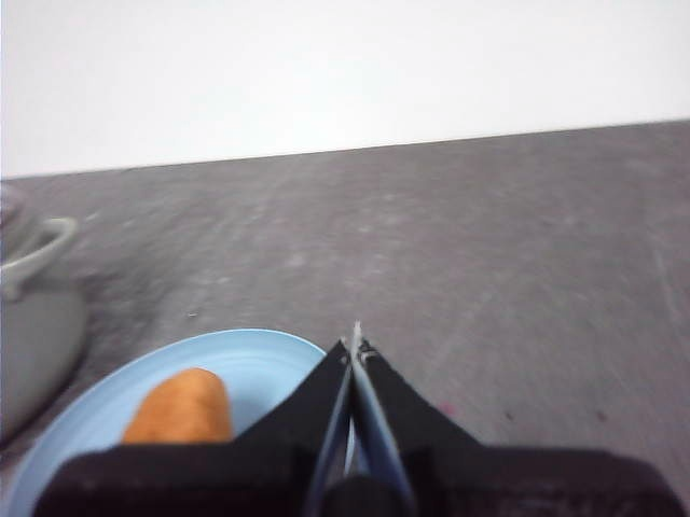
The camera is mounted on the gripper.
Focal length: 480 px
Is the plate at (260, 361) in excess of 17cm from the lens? yes
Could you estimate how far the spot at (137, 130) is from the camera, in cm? ~82.8cm
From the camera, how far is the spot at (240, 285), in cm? ~47.1cm
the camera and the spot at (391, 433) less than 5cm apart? no
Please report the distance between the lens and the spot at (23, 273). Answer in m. ~0.309m
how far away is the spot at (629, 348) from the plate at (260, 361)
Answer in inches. ~10.2in
